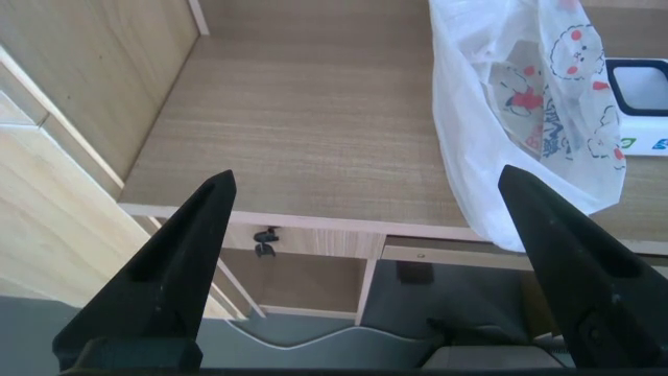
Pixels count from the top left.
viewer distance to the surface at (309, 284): 90.4 cm
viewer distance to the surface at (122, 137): 39.3 cm
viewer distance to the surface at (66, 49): 31.0 cm
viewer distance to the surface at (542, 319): 90.7 cm
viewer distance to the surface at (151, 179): 39.7 cm
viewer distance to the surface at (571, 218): 9.8 cm
